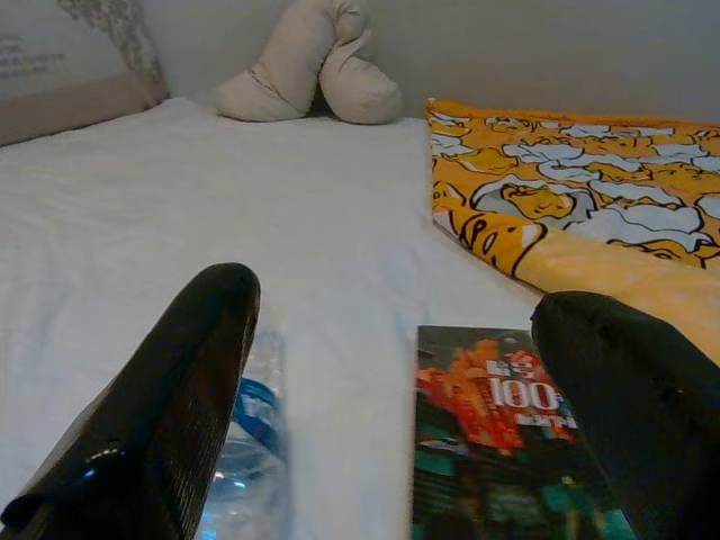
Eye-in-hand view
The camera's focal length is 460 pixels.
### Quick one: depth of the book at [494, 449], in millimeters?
About 273 millimeters from the camera.

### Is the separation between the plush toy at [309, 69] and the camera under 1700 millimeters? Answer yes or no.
Yes

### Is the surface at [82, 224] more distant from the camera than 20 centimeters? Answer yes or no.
Yes

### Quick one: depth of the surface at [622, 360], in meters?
That's 0.073 meters.

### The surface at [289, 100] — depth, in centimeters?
Roughly 110.7 centimeters from the viewpoint.

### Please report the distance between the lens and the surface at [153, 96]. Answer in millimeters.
It's about 1245 millimeters away.

